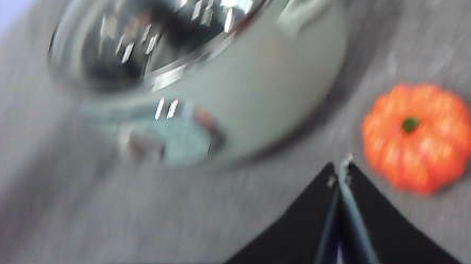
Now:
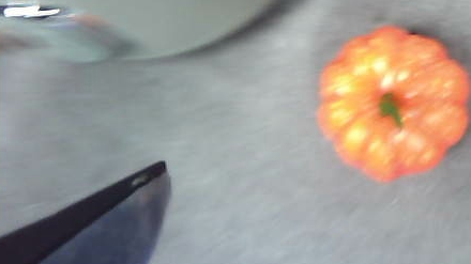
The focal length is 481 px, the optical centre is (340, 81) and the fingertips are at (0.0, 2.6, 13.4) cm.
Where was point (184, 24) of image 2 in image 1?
[261, 115]
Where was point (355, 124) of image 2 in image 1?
[390, 144]
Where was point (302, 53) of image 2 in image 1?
[347, 137]
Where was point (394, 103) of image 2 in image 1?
[414, 122]
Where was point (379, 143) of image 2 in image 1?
[410, 152]
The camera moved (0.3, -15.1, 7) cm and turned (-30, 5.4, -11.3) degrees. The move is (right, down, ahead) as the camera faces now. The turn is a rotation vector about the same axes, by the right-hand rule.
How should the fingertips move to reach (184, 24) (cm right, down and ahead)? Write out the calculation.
In image 1: (261, 115)
Lens distortion: small
Without the rotation = (261, 115) rotated by (30, -5.4, 11.3) degrees = (222, -179)
Disparity in y = -179 - 24 = -203 px
Pixels from centre = -179 - 81 = -260 px
Depth = (focal length · move down - pixels from centre · move ahead) / disparity = (481 · (-15.1) - (-260) · 7) / (-203) = (-7263.1 - (-1820)) / (-203) = -5443.1 / (-203) = 26.8 cm
Right of the camera = (x - centre x) · depth / focal length = (184 - 340) · 26.8 / 481 = -8.7 cm
Down from the camera = (y - centre y) · depth / focal length = (24 - 81) · 26.8 / 481 = -3.2 cm
From the fingertips = (right, down, depth) - fingertips = (-8.7, -3.2, 26.8) - (0.0, 2.6, 13.4) = (-8.7, -5.8, 13.4) cm
Would the fingertips close on that exact spot? no
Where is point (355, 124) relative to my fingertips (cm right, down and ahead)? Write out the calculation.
In image 1: (390, 144)
Lens distortion: small
Without the rotation = (390, 144) rotated by (30, -5.4, 11.3) degrees = (358, -112)
Disparity in y = -112 - 124 = -236 px
Pixels from centre = -112 - 81 = -193 px
Depth = (focal length · move down - pixels from centre · move ahead) / disparity = (481 · (-15.1) - (-193) · 7) / (-236) = (-7263.1 - (-1351)) / (-236) = -5912.1 / (-236) = 25.1 cm
Right of the camera = (x - centre x) · depth / focal length = (355 - 340) · 25.1 / 481 = 0.8 cm
Down from the camera = (y - centre y) · depth / focal length = (124 - 81) · 25.1 / 481 = 2.2 cm
From the fingertips = (right, down, depth) - fingertips = (0.8, 2.2, 25.1) - (0.0, 2.6, 13.4) = (0.8, -0.4, 11.7) cm
Would the fingertips close on that exact spot? no
